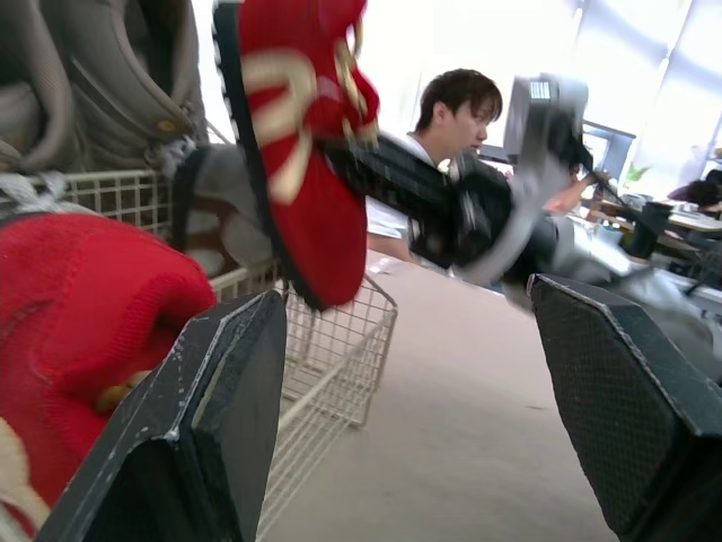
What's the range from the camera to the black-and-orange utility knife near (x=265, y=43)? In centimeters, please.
Not in view.
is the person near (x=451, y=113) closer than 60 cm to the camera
No.
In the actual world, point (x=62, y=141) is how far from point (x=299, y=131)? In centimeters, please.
10.7 cm.
